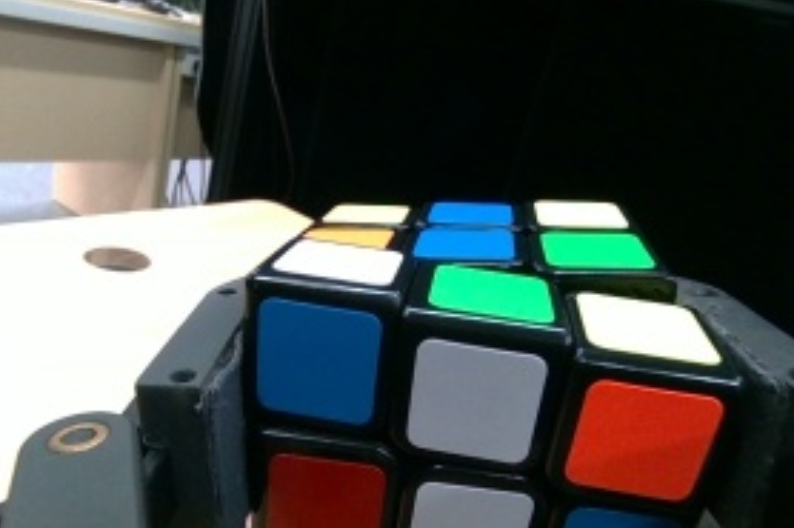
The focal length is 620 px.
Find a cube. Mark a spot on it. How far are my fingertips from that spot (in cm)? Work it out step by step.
Where the fingertips would meet: at (451, 319), depth ≈ 11.2 cm
Cube: at (478, 423), depth ≈ 8.1 cm
Forward = object depth − fingertip depth = 8.1 − 11.2 = -3.1 cm
Right of the fingertips ≈ 0.1 cm
Down from the fingertips ≈ 1.3 cm
Distance = √(forward² + right² + down²) = √((-3.1)² + 0.1² + 1.3²) = 3.4 cm
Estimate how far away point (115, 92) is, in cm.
167.2
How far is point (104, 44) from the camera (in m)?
1.588
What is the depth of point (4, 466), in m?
0.268
